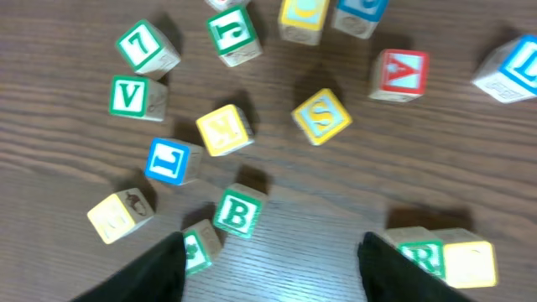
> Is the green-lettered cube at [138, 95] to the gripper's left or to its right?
The answer is left.
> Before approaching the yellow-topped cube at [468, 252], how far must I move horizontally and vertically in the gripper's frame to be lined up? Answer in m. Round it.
It's 0.13 m right and 0.07 m down in the gripper's frame.
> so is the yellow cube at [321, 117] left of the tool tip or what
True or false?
False
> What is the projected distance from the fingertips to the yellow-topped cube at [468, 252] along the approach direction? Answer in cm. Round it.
Around 6 cm forward.
